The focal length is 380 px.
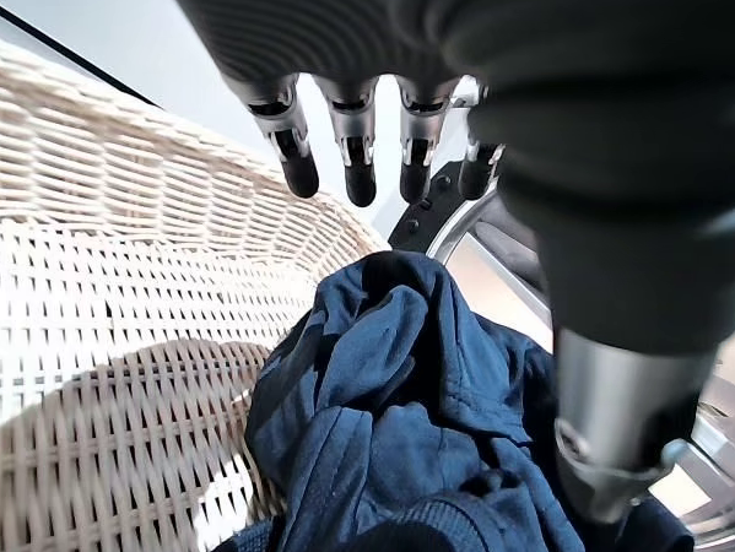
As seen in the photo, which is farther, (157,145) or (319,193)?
(319,193)

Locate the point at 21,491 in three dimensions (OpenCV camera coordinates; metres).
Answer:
(-0.114, 0.071, 0.121)

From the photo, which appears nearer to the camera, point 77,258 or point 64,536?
point 64,536

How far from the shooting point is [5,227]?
0.643ft

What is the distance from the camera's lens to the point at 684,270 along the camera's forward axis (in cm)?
5.4

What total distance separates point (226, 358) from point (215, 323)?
1.08 inches

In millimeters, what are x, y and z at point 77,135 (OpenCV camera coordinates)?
(-145, -70, 198)

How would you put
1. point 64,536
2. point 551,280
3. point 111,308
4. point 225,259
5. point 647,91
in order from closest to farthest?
point 647,91
point 551,280
point 64,536
point 111,308
point 225,259

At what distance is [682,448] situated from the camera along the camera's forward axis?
0.239 ft

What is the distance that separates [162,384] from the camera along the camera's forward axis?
0.637 feet

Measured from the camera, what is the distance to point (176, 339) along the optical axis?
220mm

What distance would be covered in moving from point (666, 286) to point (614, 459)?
4.2 centimetres

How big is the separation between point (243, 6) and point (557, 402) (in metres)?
0.098

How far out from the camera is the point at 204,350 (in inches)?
8.90

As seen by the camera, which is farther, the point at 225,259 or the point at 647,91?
the point at 225,259

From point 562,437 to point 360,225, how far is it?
0.873ft

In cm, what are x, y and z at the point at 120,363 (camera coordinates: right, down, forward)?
(-12.3, 4.4, 18.9)

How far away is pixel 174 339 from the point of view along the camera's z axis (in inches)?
8.63

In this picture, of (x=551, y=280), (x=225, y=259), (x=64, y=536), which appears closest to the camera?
(x=551, y=280)

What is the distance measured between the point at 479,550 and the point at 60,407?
168 mm

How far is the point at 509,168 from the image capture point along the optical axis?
0.210 feet

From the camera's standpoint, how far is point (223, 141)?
0.250 meters

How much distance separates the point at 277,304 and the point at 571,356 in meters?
0.250
